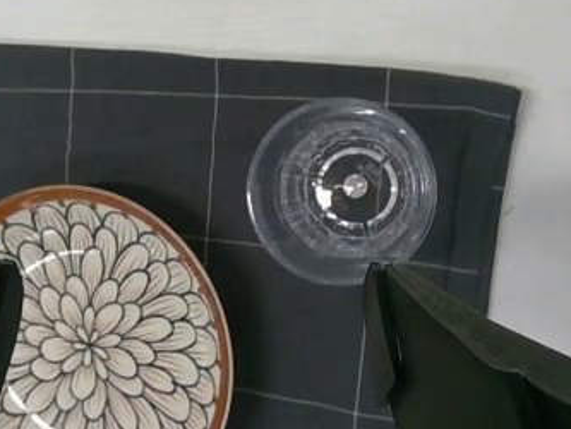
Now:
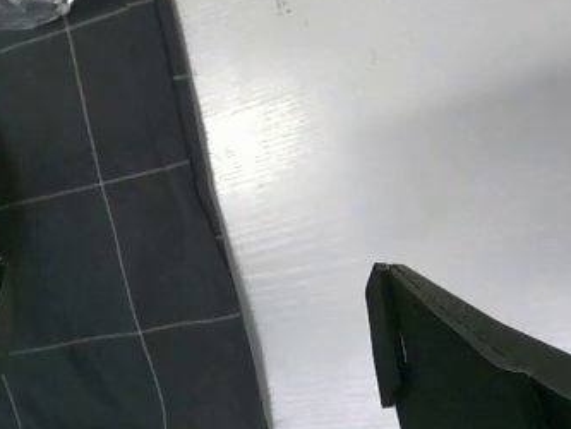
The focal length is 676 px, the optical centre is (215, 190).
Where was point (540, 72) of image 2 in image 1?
out of view
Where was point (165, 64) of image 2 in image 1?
hidden
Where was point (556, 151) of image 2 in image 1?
out of view
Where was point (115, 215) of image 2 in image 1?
out of view
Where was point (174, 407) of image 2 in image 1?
out of view
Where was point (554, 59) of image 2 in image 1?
out of view
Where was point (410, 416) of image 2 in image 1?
on the gripper
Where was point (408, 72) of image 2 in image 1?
out of view
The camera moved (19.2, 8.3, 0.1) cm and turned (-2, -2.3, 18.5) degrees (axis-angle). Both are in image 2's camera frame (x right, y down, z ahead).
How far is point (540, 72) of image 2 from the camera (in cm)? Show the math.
In image 1: out of view, so can't triangulate
Depth ≈ 30.8 cm
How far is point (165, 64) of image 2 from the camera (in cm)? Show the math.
In image 1: hidden, so can't triangulate
Depth ≈ 35.7 cm
